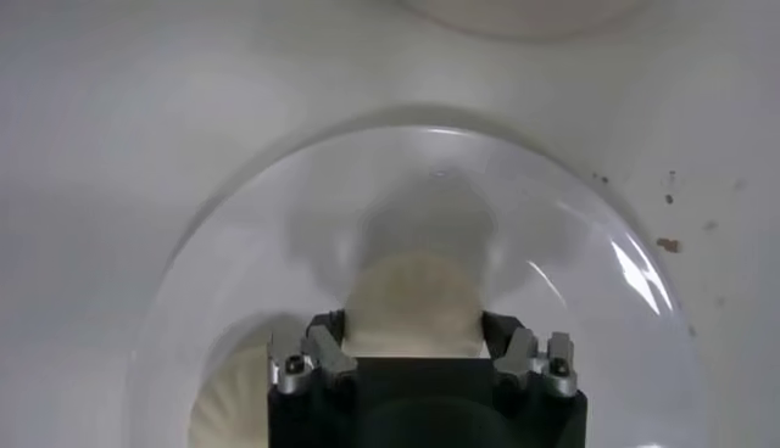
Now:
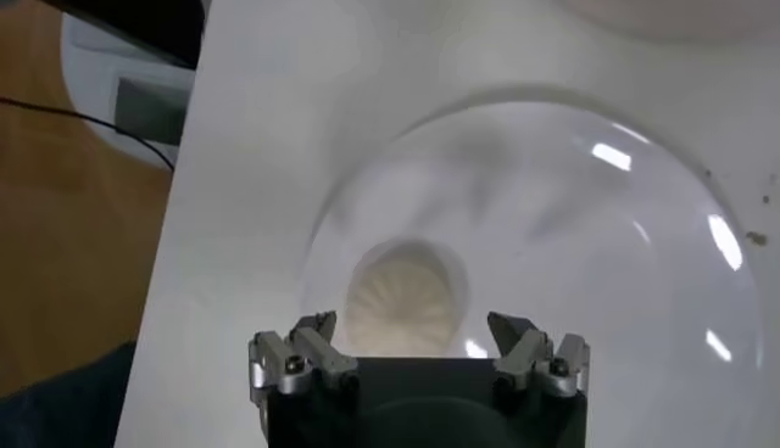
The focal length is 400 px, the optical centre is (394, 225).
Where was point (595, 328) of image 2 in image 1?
hidden
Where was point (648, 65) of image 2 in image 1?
[520, 67]
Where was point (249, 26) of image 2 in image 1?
[37, 76]
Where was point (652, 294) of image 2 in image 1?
[570, 329]
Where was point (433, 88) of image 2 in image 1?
[278, 124]
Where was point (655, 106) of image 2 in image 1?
[535, 112]
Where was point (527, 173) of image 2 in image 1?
[401, 210]
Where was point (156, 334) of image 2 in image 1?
out of view
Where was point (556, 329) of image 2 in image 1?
hidden
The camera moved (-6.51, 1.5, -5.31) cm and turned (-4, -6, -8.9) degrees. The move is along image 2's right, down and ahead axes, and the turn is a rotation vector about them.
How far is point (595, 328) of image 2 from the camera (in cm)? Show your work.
Same point in image 1: hidden, so can't triangulate
Estimated depth ≈ 29.3 cm
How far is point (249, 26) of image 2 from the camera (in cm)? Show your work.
Same point in image 1: (37, 76)
Lens distortion: small
Without the rotation = (37, 76) rotated by (4, 6, 8.9) degrees = (123, 8)
Shift in x = 123 - 249 = -126 px
Pixels from centre = 123 - 394 = -271 px
Depth = (focal length × move right - pixels from centre × move ahead) / shift = (400 × (-6.51) - (-271) × (-5.31)) / (-126) = (-2604 - 1439.01) / (-126) = -4043.01 / (-126) = 32.1 cm
